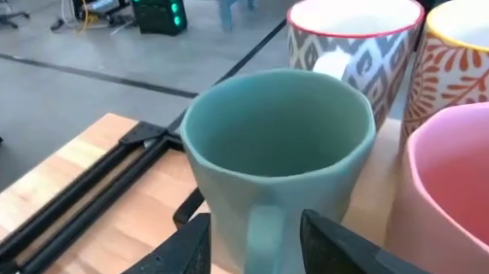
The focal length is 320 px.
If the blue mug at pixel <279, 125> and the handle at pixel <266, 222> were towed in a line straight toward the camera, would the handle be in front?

yes

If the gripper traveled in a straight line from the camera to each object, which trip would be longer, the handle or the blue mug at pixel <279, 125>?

the blue mug

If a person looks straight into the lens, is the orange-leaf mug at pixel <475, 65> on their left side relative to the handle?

yes

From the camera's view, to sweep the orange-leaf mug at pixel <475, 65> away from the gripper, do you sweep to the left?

no

